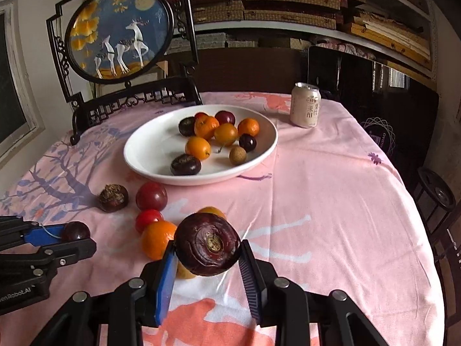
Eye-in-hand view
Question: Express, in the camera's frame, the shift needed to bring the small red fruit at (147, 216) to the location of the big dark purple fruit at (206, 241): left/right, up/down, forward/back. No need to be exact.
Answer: 3 inches to the right / 0 inches down / 4 inches back

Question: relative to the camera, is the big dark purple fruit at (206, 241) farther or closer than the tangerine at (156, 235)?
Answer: Closer

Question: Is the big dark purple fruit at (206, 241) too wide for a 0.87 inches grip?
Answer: Yep

